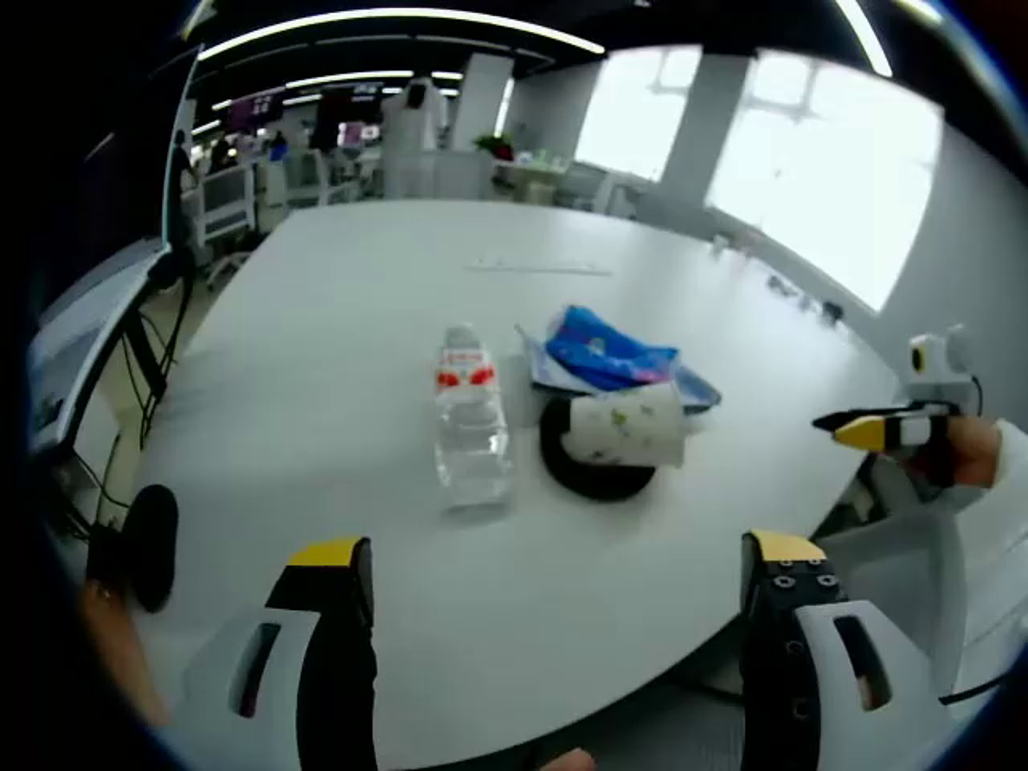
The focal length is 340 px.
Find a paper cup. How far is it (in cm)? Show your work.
Position in the image: (633, 426)
Edges: (571, 424), (685, 424)
Span in the image = 685 − 571 = 114 px
Physical span ≈ 8.2 cm
Distance = focal length × physical span ÷ span in the image = 340 × 8.2 ÷ 114 = 24.5 cm
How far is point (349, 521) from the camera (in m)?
0.195
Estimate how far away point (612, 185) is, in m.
2.702
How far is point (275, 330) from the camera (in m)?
0.316
